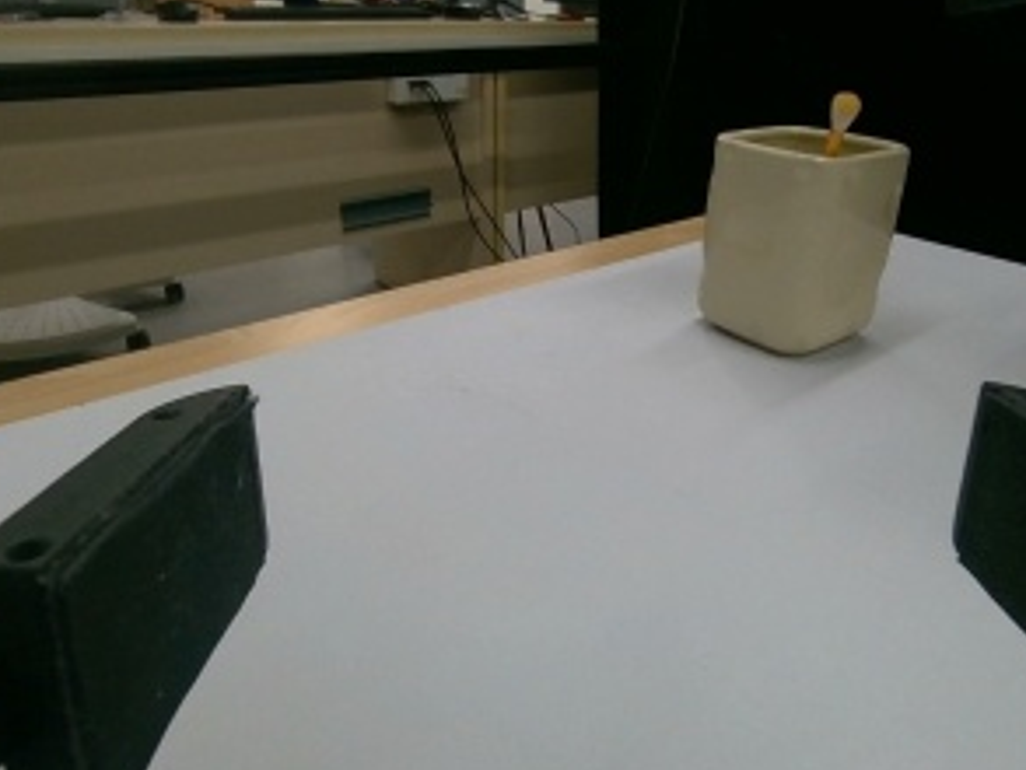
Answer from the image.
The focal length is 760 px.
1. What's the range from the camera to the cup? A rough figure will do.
0.38 m
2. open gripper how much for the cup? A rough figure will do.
0.10 m
